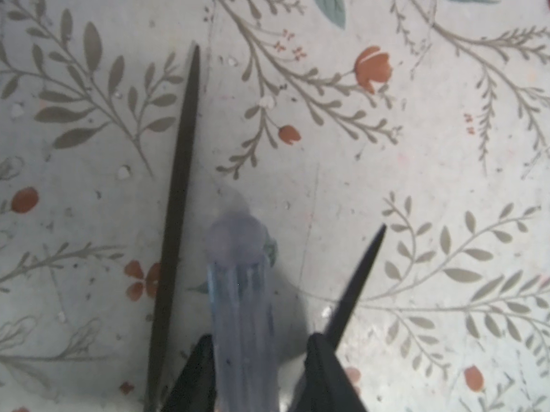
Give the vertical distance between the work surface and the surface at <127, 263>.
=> It's 0 mm up.
